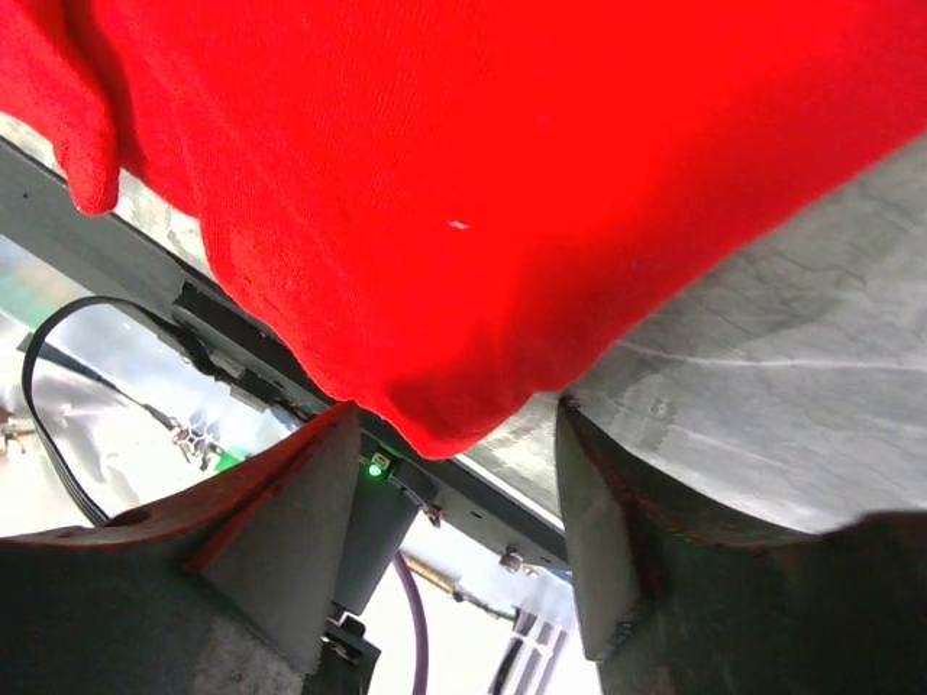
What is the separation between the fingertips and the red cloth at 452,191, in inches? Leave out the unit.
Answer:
2.8
